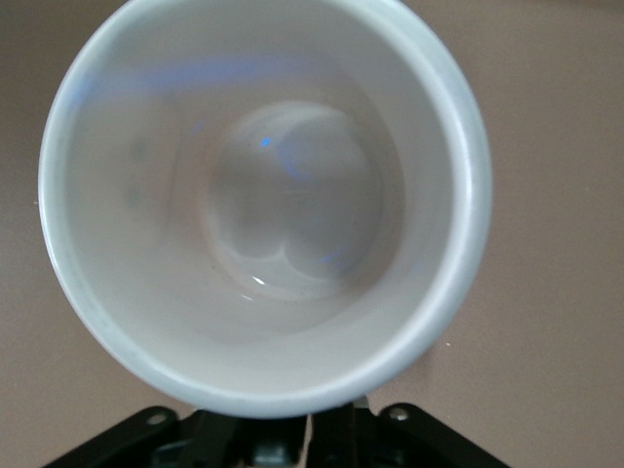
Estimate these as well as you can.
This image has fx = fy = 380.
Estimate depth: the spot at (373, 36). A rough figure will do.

Maybe 0.08 meters.

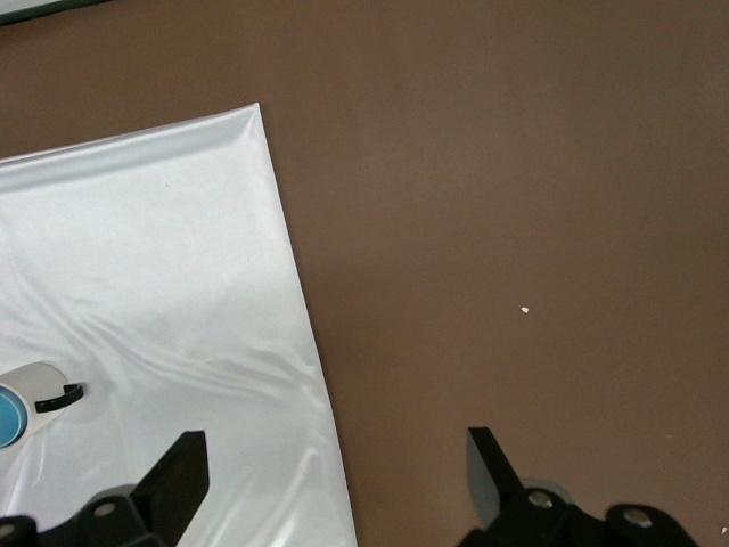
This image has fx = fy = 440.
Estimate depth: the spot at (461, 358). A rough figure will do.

Maybe 0.63 meters.

